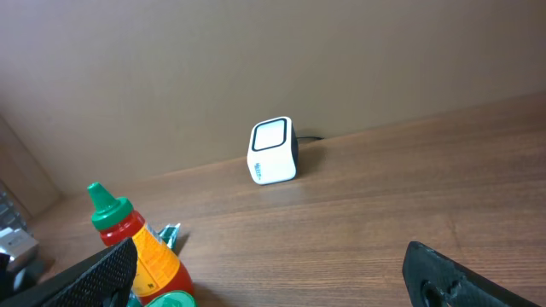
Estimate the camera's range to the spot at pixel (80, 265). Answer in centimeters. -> approx. 7.2 centimeters
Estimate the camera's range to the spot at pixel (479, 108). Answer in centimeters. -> approx. 52.2 centimeters
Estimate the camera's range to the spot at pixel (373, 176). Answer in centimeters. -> approx. 44.8 centimeters
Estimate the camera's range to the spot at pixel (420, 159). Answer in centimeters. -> approx. 44.2 centimeters
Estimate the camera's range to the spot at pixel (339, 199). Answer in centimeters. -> approx. 42.3 centimeters
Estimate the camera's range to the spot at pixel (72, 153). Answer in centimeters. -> approx. 85.7 centimeters
